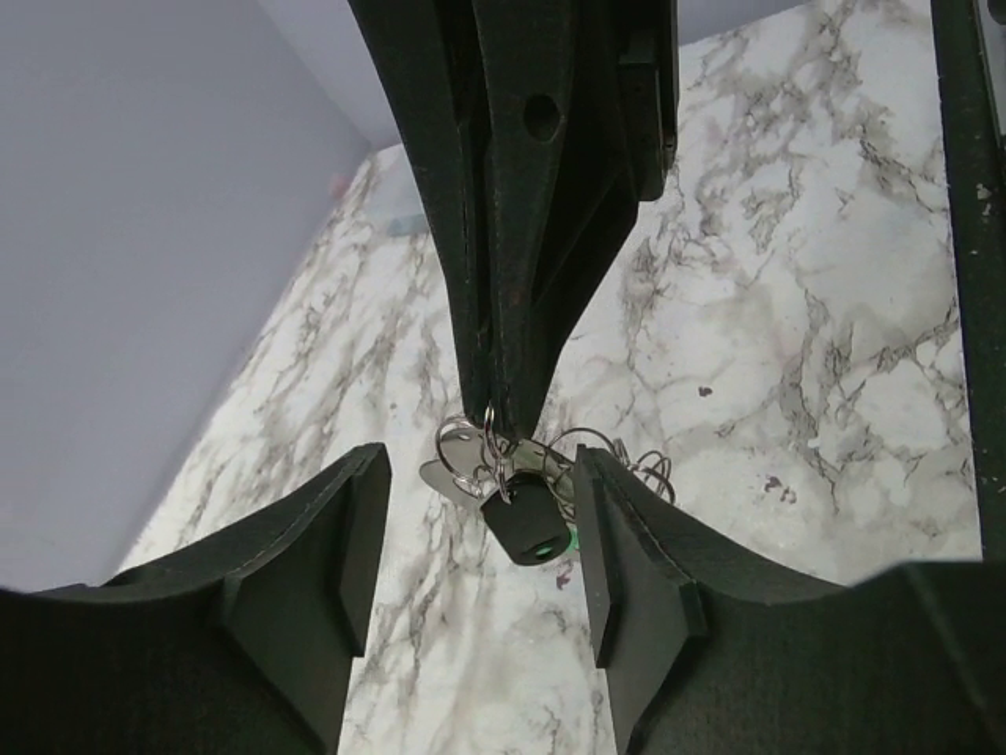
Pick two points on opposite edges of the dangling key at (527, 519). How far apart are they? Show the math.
True size ≈ 2.3 cm
Edge pixels: (495, 537), (558, 503)
Apparent size = √((558 - 495)² + (537 - 503)²) = 72 px
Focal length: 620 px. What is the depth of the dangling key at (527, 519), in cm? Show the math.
Depth = focal length · true size / apparent size = 620 · 2.3 / 72 = 19.8 cm
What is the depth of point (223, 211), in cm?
74.4
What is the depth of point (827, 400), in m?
0.36
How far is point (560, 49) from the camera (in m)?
0.12
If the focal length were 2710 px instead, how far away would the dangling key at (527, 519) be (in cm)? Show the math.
Depth = focal length · true size / apparent size = 2710 · 2.3 / 72 = 86.6 cm
